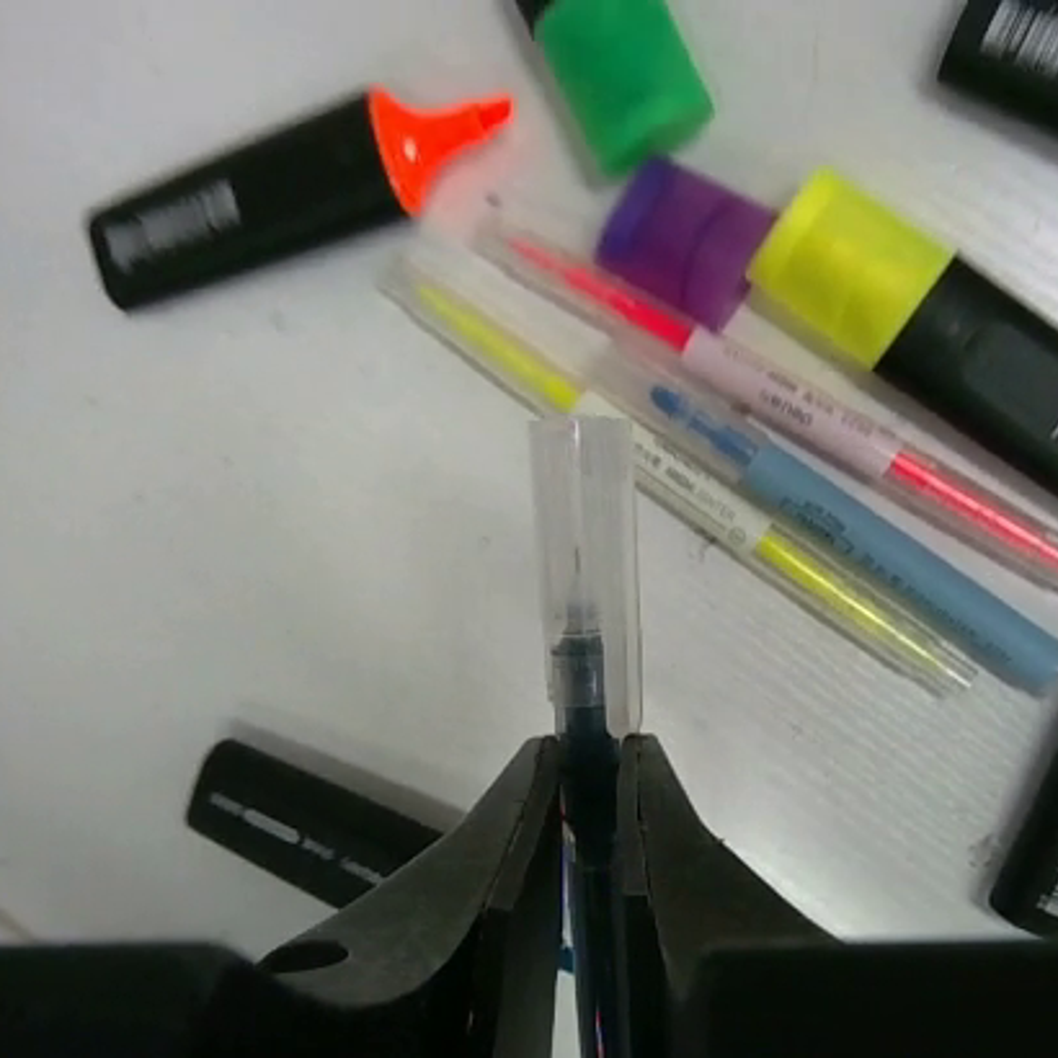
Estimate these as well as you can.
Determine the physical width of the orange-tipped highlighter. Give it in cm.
2.4cm

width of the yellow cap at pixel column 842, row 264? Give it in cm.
3.1cm

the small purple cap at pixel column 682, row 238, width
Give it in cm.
2.9cm

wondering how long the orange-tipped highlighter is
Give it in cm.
9.8cm

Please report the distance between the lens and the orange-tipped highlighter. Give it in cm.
20.9cm

